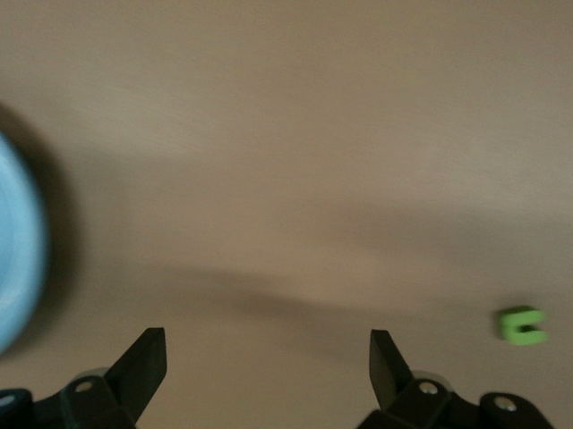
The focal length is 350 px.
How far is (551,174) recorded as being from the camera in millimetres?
221

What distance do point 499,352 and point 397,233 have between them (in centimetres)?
11.2

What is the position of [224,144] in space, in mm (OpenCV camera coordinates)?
(-42, -47, 221)

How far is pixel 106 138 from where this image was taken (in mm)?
222

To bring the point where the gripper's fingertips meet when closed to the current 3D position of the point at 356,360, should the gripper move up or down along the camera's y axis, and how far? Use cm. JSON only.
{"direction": "down", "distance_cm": 3.7}

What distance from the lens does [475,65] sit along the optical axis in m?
0.213

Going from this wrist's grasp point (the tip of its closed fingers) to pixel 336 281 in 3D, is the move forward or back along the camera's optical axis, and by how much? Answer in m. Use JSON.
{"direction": "forward", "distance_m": 0.068}

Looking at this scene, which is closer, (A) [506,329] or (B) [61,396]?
(B) [61,396]

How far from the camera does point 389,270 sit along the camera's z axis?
231 mm

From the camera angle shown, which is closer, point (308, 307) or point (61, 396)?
point (61, 396)

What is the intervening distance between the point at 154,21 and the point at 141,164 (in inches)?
3.46

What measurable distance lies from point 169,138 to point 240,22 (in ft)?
0.276

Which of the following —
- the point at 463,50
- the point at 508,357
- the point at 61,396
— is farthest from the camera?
the point at 508,357

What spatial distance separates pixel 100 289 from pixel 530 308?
29.3 cm

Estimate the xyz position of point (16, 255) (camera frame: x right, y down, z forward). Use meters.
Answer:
(-0.179, 0.024, 0.225)

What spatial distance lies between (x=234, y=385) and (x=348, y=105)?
20.6 centimetres

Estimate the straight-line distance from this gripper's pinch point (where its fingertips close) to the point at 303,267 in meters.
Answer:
0.076

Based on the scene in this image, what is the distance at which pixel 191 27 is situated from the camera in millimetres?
212

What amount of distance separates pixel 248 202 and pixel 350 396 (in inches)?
6.07

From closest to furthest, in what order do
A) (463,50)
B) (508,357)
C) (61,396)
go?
(61,396)
(463,50)
(508,357)

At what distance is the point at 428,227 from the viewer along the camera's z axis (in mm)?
227

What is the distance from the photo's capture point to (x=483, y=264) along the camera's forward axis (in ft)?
0.754

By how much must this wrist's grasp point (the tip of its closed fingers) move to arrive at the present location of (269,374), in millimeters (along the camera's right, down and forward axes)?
(-4, 47, 78)

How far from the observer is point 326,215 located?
0.743 feet

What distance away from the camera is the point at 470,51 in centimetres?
21.2

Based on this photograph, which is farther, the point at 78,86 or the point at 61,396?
the point at 78,86

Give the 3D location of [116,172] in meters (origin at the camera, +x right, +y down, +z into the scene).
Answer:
(-0.112, -0.030, 0.224)
